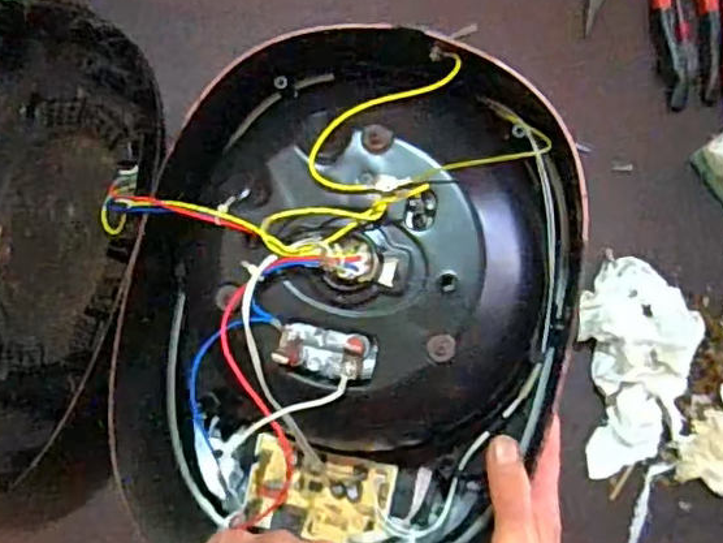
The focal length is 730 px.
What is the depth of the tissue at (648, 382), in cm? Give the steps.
Opposite edges: (632, 256), (646, 462)
Real span ~ 15.8 cm
Span in the image = sqrt((646 - 632)**2 + (462 - 256)**2) = 206 px
Distance = focal length * real span / span in the image = 730 * 15.8 / 206 = 56.0 cm
